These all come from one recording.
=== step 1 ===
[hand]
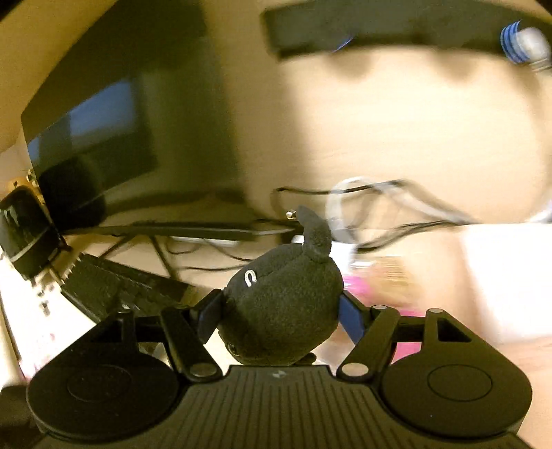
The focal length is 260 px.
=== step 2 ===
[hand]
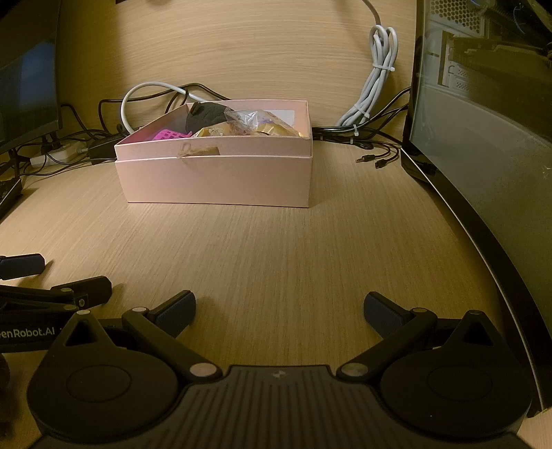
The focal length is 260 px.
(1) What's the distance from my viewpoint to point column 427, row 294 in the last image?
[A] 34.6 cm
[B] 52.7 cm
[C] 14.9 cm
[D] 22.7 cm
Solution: [C]
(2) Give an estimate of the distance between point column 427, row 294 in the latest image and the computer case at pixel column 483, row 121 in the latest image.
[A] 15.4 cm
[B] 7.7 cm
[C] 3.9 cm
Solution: [A]
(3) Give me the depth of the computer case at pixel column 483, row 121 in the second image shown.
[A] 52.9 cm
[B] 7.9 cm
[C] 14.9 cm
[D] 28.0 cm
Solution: [C]
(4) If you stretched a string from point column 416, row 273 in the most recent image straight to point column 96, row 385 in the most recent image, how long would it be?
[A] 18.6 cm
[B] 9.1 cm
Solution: [A]
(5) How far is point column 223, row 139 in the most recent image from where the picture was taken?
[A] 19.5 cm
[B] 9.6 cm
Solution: [A]
